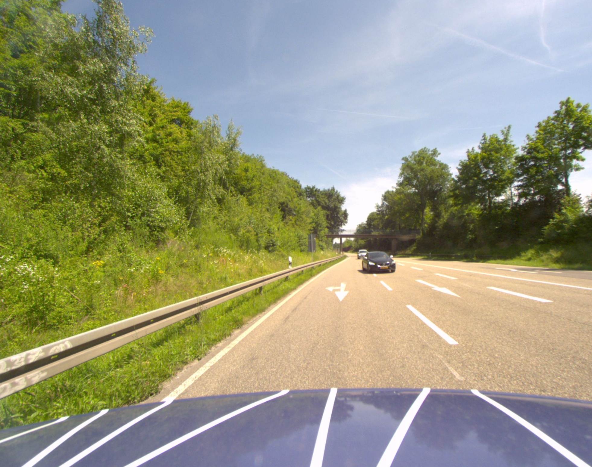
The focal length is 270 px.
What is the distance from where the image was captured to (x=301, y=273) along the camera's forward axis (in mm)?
17013

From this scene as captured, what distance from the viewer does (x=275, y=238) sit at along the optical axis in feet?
91.5

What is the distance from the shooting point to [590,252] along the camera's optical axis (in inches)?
675

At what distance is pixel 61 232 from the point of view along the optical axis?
969 cm

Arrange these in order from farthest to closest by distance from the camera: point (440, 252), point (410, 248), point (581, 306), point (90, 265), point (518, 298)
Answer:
point (410, 248), point (440, 252), point (90, 265), point (518, 298), point (581, 306)

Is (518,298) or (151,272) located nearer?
(518,298)

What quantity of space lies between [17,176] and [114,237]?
3.55m

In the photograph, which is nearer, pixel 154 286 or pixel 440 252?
pixel 154 286

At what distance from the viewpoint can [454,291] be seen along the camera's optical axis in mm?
9225

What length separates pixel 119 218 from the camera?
12285 millimetres

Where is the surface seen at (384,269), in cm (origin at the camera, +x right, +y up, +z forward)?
(613, -245, 1791)

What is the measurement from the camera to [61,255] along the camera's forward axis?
28.0ft

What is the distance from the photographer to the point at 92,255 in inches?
401

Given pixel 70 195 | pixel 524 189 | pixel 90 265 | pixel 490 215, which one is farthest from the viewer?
pixel 490 215

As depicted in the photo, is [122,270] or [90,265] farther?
[90,265]

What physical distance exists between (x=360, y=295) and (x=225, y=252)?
9755 mm

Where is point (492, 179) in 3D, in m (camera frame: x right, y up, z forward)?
(23.95, 6.61, 30.70)

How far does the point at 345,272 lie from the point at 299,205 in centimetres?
3539

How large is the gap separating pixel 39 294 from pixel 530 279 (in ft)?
54.7

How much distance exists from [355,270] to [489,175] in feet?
82.1

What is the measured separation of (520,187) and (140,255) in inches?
1243

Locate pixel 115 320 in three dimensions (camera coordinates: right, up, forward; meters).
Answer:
(-4.19, -2.10, 7.07)

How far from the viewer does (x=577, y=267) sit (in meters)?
14.9
